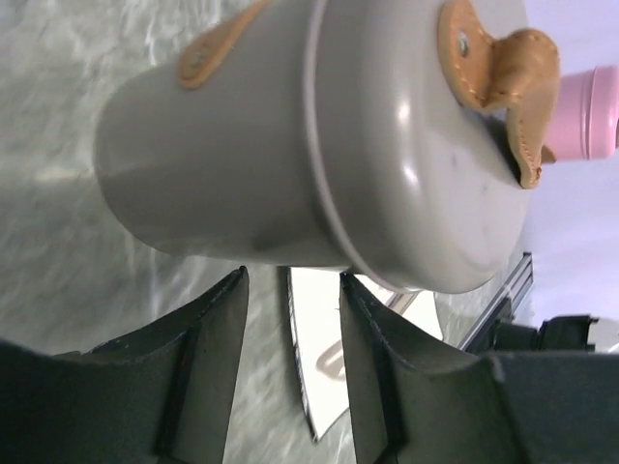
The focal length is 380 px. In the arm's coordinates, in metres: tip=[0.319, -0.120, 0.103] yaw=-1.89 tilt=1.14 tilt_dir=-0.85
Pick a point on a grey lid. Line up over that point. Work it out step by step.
Grey lid: pixel (424, 200)
Going straight down, the gripper lands at: (293, 279)
Gap right in the image: about -0.017 m (as if seen from straight overhead; perspective puts the point's pixel right of the landing spot)
Gap up in the image: about 0.026 m
Image right, in the arm's axes = (cos(yaw), sin(yaw)) = (cos(-1.89), sin(-1.89)) = (-0.314, -0.949)
Image up, in the arm's axes = (-sin(yaw), cos(yaw)) = (0.949, -0.314)
Move = gap right * image right + gap up * image up = -0.017 * (-0.314, -0.949) + 0.026 * (0.949, -0.314) = (0.030, 0.008) m
Goal = tip + move = (0.319, -0.120) + (0.030, 0.008) = (0.349, -0.112) m
Distance to move = sqrt(0.030^2 + 0.008^2) = 0.031 m
Lined up already (within 0.02 m)? 0.031 >= 0.02, so no
